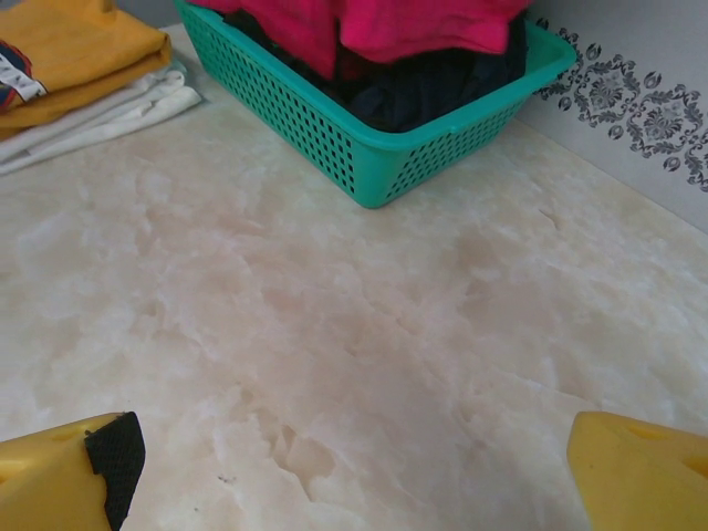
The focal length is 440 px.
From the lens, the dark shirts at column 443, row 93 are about 0.355 m away.
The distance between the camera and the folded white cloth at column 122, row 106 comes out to 0.413 m.
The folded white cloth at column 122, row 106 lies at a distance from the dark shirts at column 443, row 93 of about 0.301 m.
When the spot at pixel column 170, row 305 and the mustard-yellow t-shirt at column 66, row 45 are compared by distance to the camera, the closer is the spot at pixel column 170, row 305.
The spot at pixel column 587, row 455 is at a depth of 0.087 m.
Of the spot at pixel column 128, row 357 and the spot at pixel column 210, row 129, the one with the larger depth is the spot at pixel column 210, row 129.
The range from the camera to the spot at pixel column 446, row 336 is 0.321 m.
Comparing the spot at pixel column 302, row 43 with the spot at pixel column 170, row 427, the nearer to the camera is the spot at pixel column 170, row 427.
